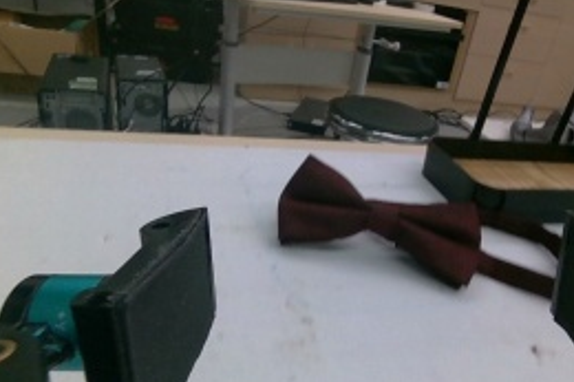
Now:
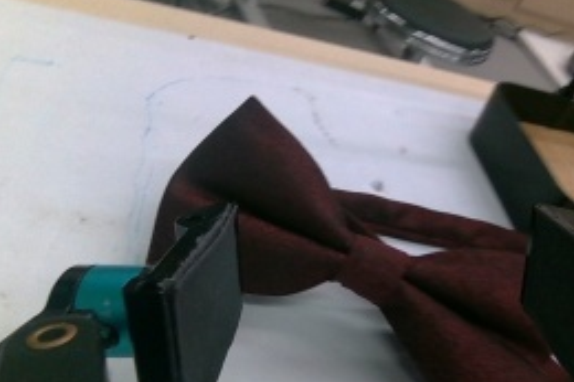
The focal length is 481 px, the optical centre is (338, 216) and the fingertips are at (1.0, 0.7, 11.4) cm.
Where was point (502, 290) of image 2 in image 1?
[447, 214]
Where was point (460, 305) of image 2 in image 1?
[428, 225]
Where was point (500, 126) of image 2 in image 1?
[437, 161]
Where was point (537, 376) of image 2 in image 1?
[474, 252]
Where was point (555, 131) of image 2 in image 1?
[475, 160]
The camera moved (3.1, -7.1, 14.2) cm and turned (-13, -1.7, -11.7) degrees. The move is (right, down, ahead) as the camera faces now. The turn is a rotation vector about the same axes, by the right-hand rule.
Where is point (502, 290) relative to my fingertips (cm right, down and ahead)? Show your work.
Same point in image 1: (447, 214)
Lens distortion: small
Corrected for the turn = (447, 214) rotated by (13, 1.7, 11.7) degrees = (474, 128)
Disparity in y = 128 − 290 = -162 px
Pixels from centre = 128 − 216 = -88 px
Depth = (focal length × move down − pixels from centre × move ahead) ÷ disparity = (481 × (-7.1) − (-88) × 14.2) ÷ (-162) = (-3415.1 − (-1249.6)) ÷ (-162) = -2165.5 ÷ (-162) = 13.4 cm
Right of the camera = (x − centre x) × depth ÷ focal length = (502 − 338) × 13.4 ÷ 481 = 4.6 cm
Down from the camera = (y − centre y) × depth ÷ focal length = (290 − 216) × 13.4 ÷ 481 = 2.1 cm
From the fingertips = (right, down, depth) − fingertips = (4.6, 2.1, 13.4) − (1.0, 0.7, 11.4) = (3.6, 1.4, 2.0) cm
Would closing now pinch that exact spot? no
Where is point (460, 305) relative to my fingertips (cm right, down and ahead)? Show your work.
Same point in image 1: (428, 225)
Lens distortion: small
Corrected for the turn = (428, 225) rotated by (13, 1.7, 11.7) degrees = (452, 135)
Disparity in y = 135 − 305 = -170 px
Pixels from centre = 135 − 216 = -81 px
Depth = (focal length × move down − pixels from centre × move ahead) ÷ disparity = (481 × (-7.1) − (-81) × 14.2) ÷ (-170) = (-3415.1 − (-1150.2)) ÷ (-170) = -2264.9 ÷ (-170) = 13.3 cm
Right of the camera = (x − centre x) × depth ÷ focal length = (460 − 338) × 13.3 ÷ 481 = 3.4 cm
Down from the camera = (y − centre y) × depth ÷ focal length = (305 − 216) × 13.3 ÷ 481 = 2.5 cm
From the fingertips = (right, down, depth) − fingertips = (3.4, 2.5, 13.3) − (1.0, 0.7, 11.4) = (2.4, 1.8, 1.9) cm
Would closing now pinch that exact spot? no
